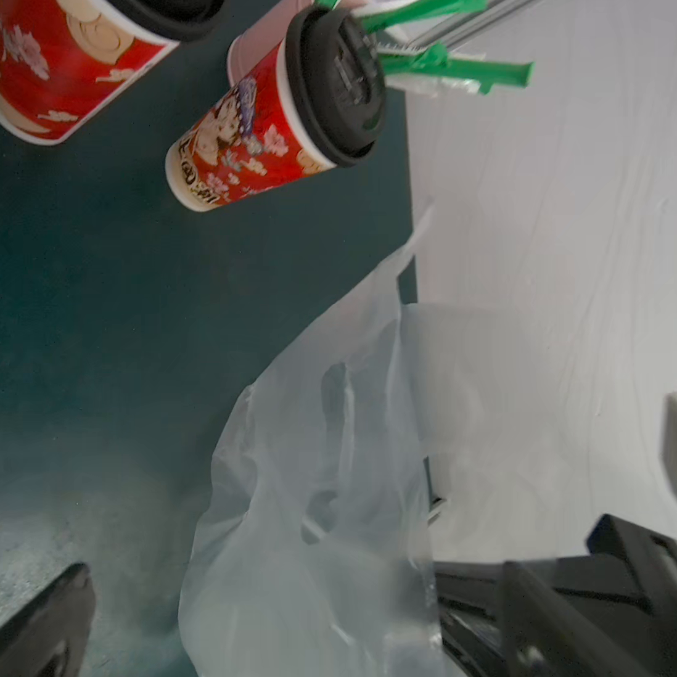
**Question:** Measured only along the gripper's pointing direction, how far away from the fingertips is the green straw at pixel (432, 61)? Use a full sentence.
**Answer:** Counting only the direction the gripper points, the green straw at pixel (432, 61) is ahead of the jaw tips by 292 millimeters.

**Question:** What planar nudge makes the fingers point straight at the green straw at pixel (432, 61)? Use a full sentence.
**Answer:** Lining up the fingers on the green straw at pixel (432, 61) means moving them 100 millimeters right and 132 millimeters up.

**Question:** Tell me the sideways distance I'd have to cover to line up with the black lid at pixel (333, 68). Use a full sentence.
**Answer:** With respect to the gripper tips, the lateral displacement of the black lid at pixel (333, 68) is 23 millimeters right.

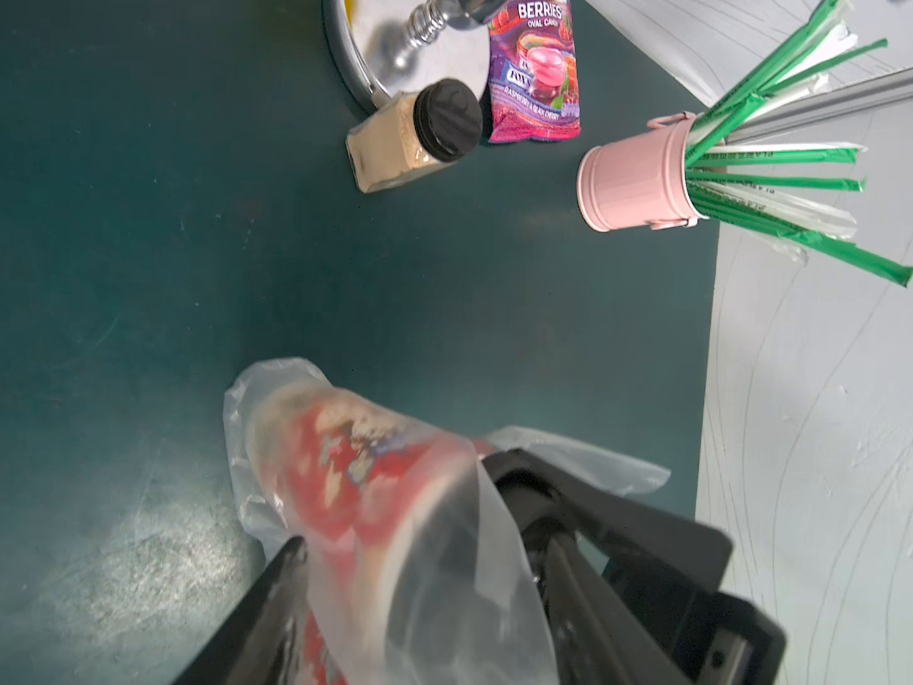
**Question:** Measured only along the gripper's pointing direction, how far away from the fingertips is the beige bottle at pixel (426, 128)? Use a full sentence.
**Answer:** Counting only the direction the gripper points, the beige bottle at pixel (426, 128) is ahead of the jaw tips by 198 millimeters.

**Question:** What planar nudge makes the fingers point straight at the green straw at pixel (712, 204)? Use a full sentence.
**Answer:** Lining up the fingers on the green straw at pixel (712, 204) means moving them 263 millimeters right and 7 millimeters up.

**Question:** Tell me the sideways distance I'd have to cover to line up with the cup at pixel (632, 191). Use a full sentence.
**Answer:** With respect to the gripper tips, the lateral displacement of the cup at pixel (632, 191) is 205 millimeters right.

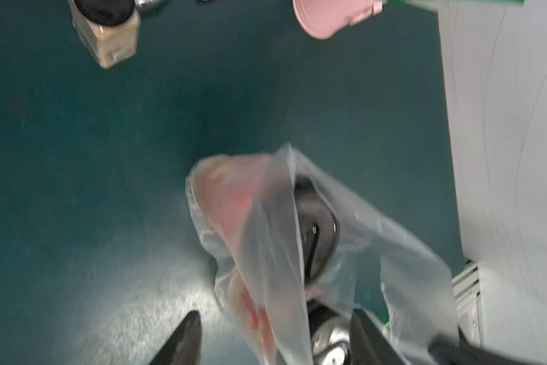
**Question:** Measured only along the gripper's pointing direction, how far away from the fingertips is the beige bottle at pixel (105, 16)? Use a full sentence.
**Answer:** Counting only the direction the gripper points, the beige bottle at pixel (105, 16) is ahead of the jaw tips by 175 millimeters.

**Question:** What planar nudge makes the fingers point straight at the beige bottle at pixel (105, 16)? Use a full sentence.
**Answer:** Lining up the fingers on the beige bottle at pixel (105, 16) means moving them 127 millimeters left and 91 millimeters up.

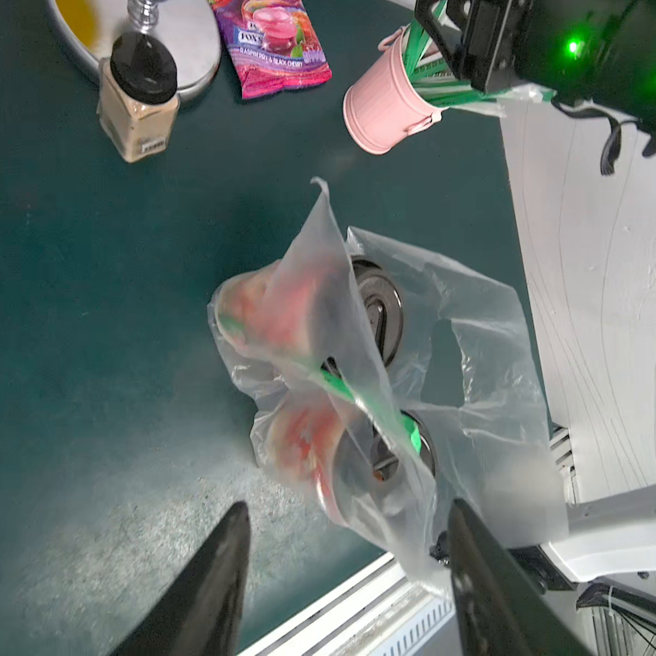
**Question:** Measured only along the gripper's pointing direction, how far away from the fingertips is the beige bottle at pixel (140, 85)? Use a full sentence.
**Answer:** Counting only the direction the gripper points, the beige bottle at pixel (140, 85) is ahead of the jaw tips by 234 millimeters.

**Question:** What planar nudge makes the fingers point straight at the beige bottle at pixel (140, 85)? Use a full sentence.
**Answer:** Lining up the fingers on the beige bottle at pixel (140, 85) means moving them 144 millimeters left and 109 millimeters up.

